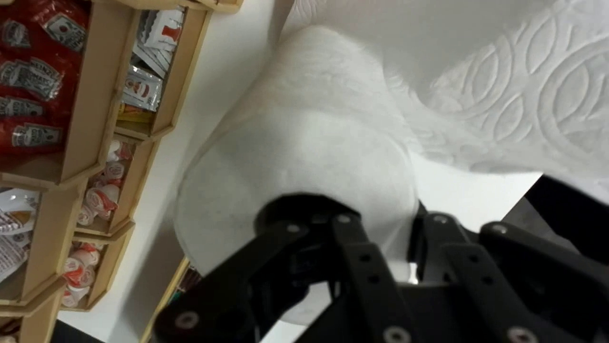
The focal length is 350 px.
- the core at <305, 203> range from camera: 139 millimeters.
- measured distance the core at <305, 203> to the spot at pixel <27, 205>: 307 millimeters.
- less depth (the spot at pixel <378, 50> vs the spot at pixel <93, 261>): The spot at pixel <378, 50>.
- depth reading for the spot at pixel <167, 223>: 515 millimeters.
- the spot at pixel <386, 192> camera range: 135 millimeters.
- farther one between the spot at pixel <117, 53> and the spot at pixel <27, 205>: The spot at pixel <27, 205>.
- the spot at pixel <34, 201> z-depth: 315 millimeters.
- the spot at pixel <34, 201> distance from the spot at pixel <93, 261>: 243 millimeters.
